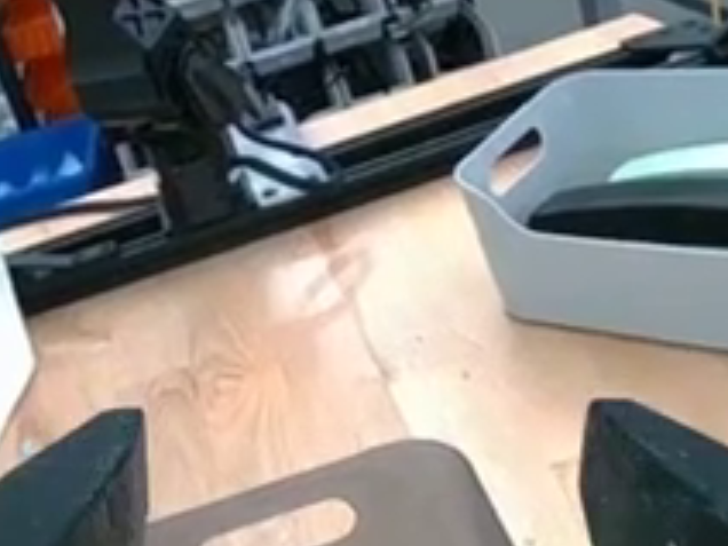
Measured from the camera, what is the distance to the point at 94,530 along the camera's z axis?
8.1 centimetres

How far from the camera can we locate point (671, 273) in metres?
0.51

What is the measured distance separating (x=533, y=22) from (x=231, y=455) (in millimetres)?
3066

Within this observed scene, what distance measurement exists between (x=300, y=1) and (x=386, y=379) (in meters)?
1.90

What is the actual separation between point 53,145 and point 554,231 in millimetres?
1919

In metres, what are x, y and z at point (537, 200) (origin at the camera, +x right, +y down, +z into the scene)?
(0.094, -0.040, 0.632)

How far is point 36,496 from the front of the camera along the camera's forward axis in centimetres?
8.0

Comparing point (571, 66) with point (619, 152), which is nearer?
point (619, 152)

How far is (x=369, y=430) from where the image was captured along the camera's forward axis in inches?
21.25

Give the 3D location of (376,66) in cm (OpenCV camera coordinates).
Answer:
(1.9, -46.0, 249.5)

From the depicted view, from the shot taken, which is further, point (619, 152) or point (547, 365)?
point (619, 152)

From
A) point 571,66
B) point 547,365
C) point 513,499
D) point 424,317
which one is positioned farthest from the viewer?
point 571,66

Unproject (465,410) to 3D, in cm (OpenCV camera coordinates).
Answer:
(4.6, 6.5, 53.5)

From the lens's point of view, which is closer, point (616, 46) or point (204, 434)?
point (204, 434)

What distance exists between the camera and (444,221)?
0.71 m

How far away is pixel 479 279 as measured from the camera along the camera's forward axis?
0.64 metres

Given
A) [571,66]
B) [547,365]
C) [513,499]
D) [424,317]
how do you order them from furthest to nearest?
[571,66]
[424,317]
[547,365]
[513,499]

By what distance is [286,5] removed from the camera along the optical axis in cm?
235.6

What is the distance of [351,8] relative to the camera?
2445 millimetres

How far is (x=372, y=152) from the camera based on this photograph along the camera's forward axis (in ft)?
2.63

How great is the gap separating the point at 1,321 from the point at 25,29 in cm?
215.4

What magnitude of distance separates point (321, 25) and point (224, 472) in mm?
1966

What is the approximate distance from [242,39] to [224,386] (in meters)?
1.86
